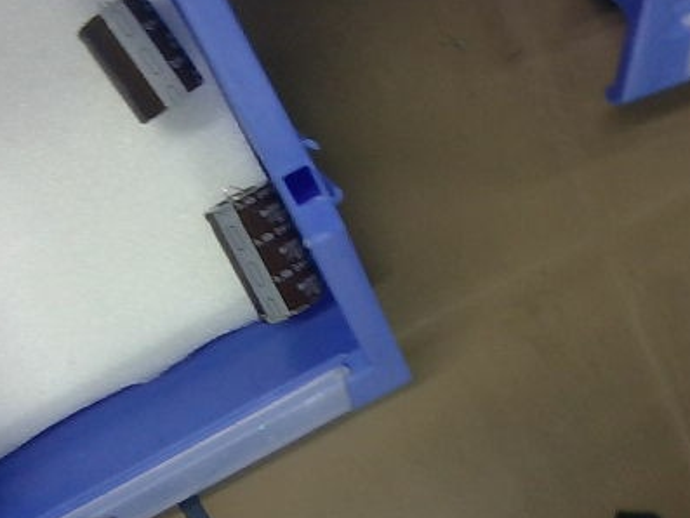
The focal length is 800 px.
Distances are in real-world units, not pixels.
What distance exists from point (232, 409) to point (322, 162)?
0.397 ft

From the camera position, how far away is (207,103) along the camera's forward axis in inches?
12.78

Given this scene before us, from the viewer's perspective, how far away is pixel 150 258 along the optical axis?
0.34m

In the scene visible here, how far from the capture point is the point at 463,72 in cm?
36.6

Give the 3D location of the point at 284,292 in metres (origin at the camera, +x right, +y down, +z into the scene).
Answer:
(-0.024, 0.013, 0.310)

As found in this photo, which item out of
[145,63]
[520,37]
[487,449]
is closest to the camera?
[145,63]

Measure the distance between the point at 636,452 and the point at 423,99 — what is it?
0.690 feet

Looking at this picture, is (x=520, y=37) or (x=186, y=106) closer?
(x=186, y=106)

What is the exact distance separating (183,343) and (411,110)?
0.15 meters

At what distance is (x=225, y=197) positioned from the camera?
334 millimetres

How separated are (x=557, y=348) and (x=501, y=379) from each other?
0.03m

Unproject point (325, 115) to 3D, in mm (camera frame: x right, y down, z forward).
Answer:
(-9, -65, 363)

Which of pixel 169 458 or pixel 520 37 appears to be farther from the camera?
pixel 520 37

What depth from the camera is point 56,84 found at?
318 millimetres

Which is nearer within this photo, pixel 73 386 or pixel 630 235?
pixel 73 386

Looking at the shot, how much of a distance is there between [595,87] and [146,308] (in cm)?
22.6

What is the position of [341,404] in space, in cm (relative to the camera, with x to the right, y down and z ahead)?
(-0.1, 5.6, 31.0)

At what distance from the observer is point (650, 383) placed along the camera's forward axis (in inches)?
16.13

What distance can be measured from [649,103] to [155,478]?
0.28 meters

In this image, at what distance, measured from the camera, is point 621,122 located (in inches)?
14.96

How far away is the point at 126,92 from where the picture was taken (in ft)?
0.97

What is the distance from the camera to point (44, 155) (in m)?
0.32

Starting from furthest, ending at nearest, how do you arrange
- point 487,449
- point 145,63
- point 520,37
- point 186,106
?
1. point 487,449
2. point 520,37
3. point 186,106
4. point 145,63
